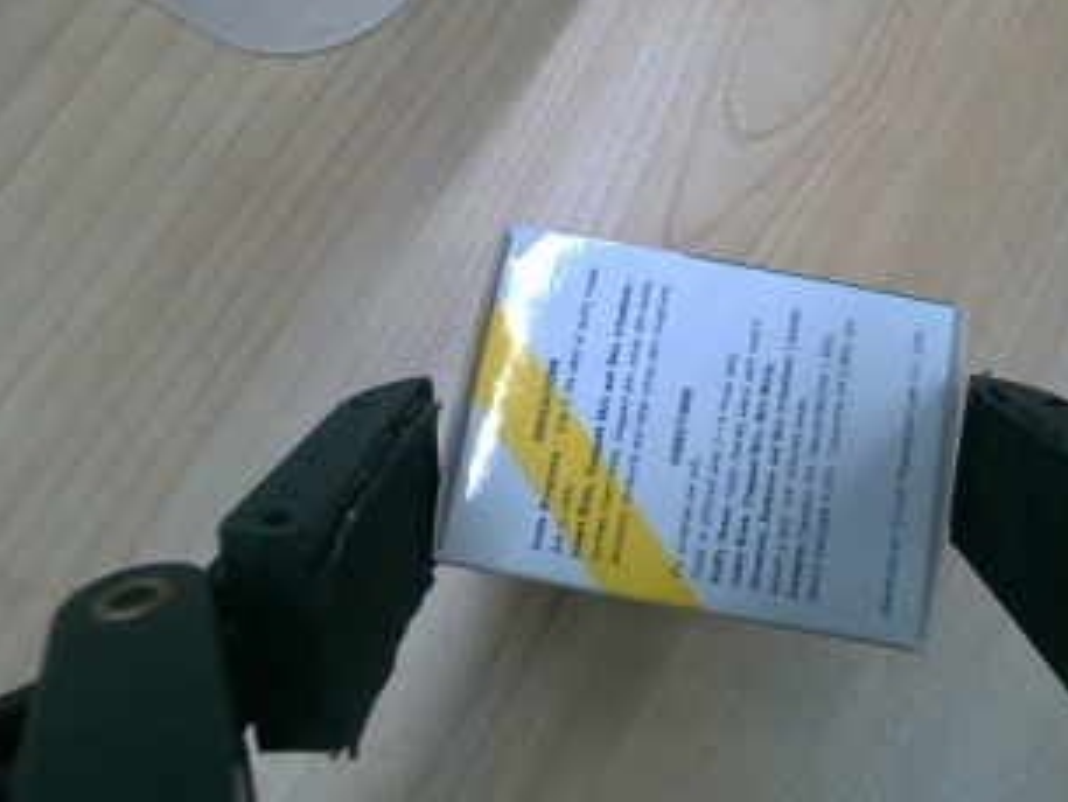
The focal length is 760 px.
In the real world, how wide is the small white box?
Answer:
37 mm
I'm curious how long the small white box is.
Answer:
54 mm
